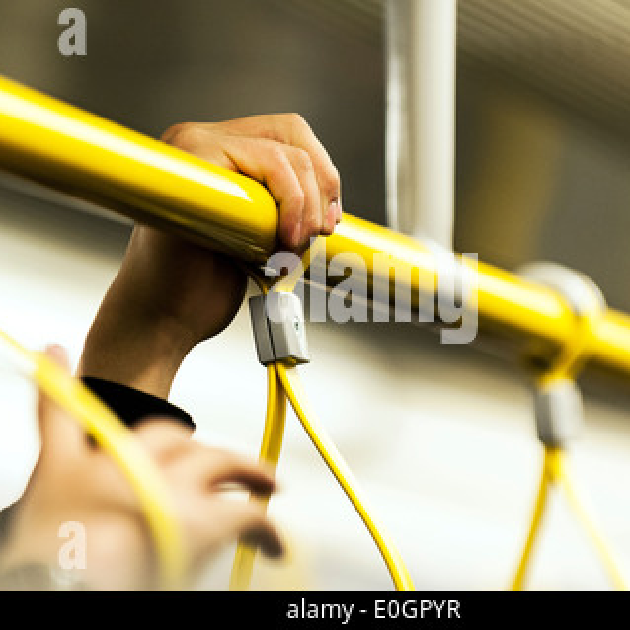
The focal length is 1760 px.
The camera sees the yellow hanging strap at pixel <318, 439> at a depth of 964 mm.
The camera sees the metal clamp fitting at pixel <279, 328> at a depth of 975 mm.
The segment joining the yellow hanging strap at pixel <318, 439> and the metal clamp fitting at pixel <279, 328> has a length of 65 mm.
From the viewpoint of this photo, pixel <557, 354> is 1215 mm away.
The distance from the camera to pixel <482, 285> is 1147 mm.
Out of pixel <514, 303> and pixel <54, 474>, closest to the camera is pixel <54, 474>.
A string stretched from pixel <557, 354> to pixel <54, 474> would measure 433 mm.
